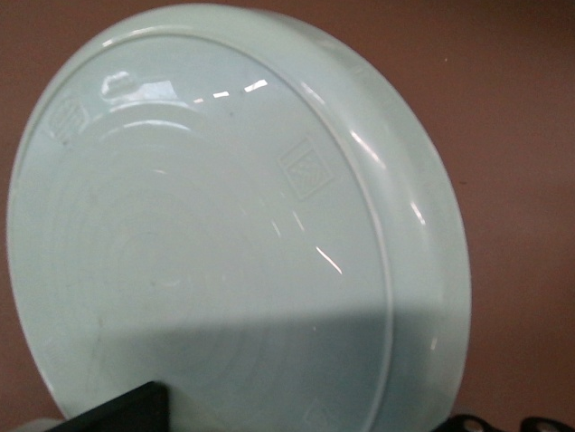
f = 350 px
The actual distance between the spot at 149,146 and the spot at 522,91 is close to 29.0 cm.
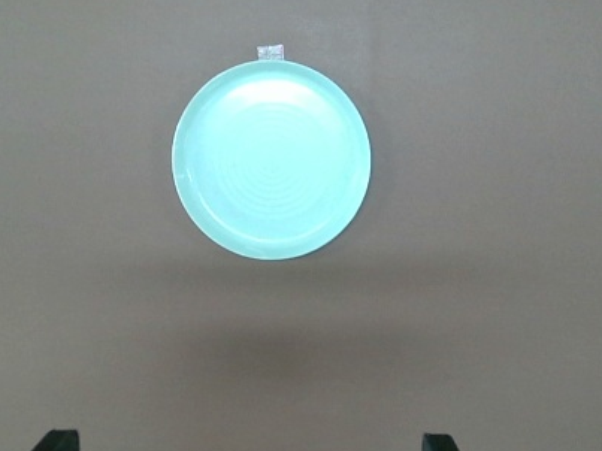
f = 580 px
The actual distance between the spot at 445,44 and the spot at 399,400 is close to 35.1 cm.
